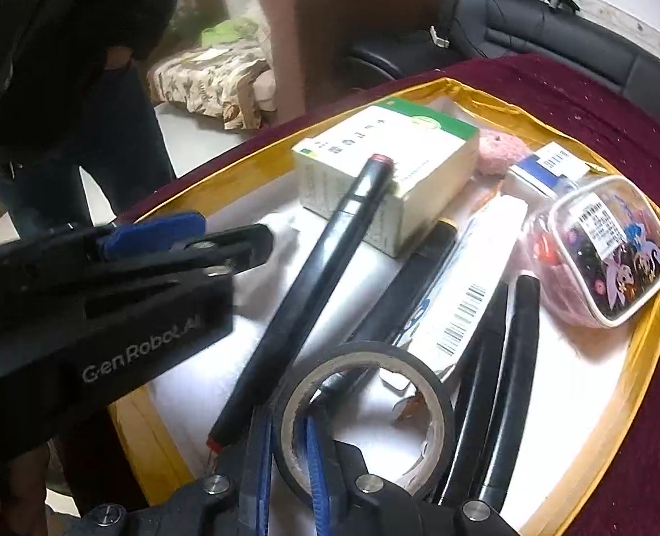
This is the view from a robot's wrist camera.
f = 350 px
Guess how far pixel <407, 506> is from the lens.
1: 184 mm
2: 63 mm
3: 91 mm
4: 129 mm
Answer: 2
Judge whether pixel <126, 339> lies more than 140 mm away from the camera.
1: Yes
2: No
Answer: 2
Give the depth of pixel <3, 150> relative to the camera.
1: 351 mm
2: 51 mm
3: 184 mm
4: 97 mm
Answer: 1
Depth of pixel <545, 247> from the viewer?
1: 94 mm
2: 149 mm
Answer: 2
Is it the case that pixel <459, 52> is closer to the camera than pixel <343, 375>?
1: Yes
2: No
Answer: 2
